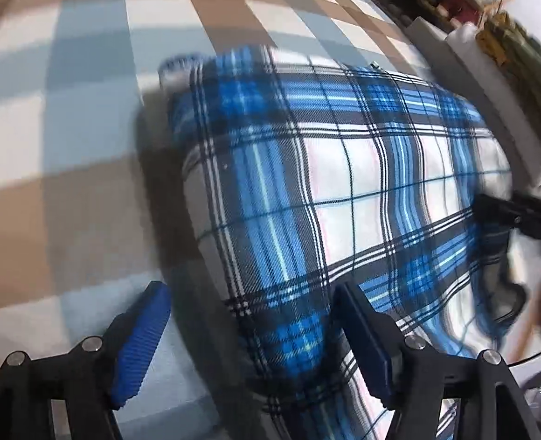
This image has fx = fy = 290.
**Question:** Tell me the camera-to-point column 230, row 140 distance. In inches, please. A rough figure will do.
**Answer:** Approximately 4 inches.

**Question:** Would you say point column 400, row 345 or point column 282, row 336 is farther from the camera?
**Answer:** Point column 282, row 336 is deeper.

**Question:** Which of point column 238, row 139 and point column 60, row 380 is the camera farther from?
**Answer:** I'd go with point column 238, row 139.

